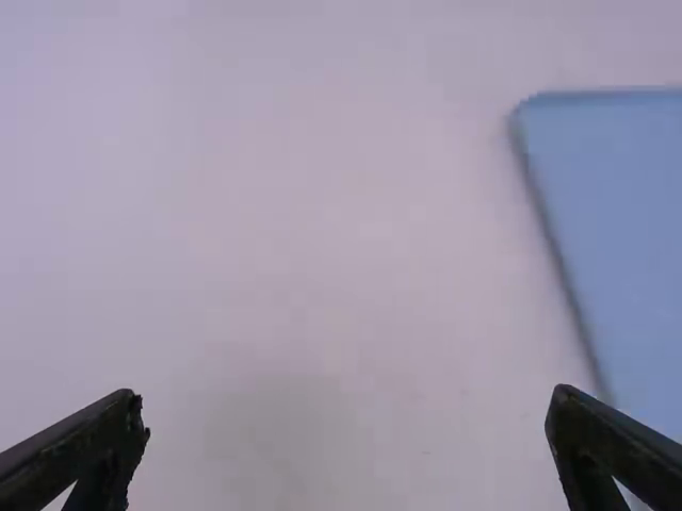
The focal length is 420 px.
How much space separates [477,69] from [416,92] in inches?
2.53

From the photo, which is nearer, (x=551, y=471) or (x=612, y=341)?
(x=551, y=471)

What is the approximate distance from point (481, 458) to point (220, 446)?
0.501 feet

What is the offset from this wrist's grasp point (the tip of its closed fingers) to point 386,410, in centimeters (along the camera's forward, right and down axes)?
(15.2, 2.5, 5.4)

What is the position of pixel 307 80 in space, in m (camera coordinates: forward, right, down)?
(0.304, -0.026, -0.132)

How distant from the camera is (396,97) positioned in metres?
0.316

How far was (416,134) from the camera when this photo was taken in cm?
30.9

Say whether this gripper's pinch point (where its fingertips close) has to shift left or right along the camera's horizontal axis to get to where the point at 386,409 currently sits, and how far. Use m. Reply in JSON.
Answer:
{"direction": "right", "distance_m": 0.025}

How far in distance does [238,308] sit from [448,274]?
5.43 inches

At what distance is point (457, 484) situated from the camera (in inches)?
9.55

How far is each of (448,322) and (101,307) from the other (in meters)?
0.207

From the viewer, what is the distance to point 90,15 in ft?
0.934

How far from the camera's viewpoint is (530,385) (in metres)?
0.270

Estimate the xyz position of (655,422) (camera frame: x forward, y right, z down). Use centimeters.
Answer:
(27.8, 21.0, 10.9)

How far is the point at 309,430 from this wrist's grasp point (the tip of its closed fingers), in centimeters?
15.4

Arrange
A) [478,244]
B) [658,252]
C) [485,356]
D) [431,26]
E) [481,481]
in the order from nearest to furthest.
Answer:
1. [481,481]
2. [485,356]
3. [478,244]
4. [658,252]
5. [431,26]

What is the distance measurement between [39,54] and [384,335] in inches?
11.27

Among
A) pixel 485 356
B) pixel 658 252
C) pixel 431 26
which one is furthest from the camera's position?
pixel 431 26

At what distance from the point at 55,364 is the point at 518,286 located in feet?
0.934

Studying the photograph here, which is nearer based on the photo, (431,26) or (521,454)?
(521,454)

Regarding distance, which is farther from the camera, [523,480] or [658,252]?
[658,252]

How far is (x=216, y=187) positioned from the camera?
26.6 cm

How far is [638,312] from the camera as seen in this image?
0.300 m

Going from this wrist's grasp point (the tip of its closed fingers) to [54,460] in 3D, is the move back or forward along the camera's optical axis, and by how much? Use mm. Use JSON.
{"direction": "back", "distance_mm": 27}

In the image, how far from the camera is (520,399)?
0.266 meters

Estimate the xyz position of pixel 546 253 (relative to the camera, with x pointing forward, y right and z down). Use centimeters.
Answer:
(30.1, 14.7, -0.5)

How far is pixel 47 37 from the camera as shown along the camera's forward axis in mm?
273
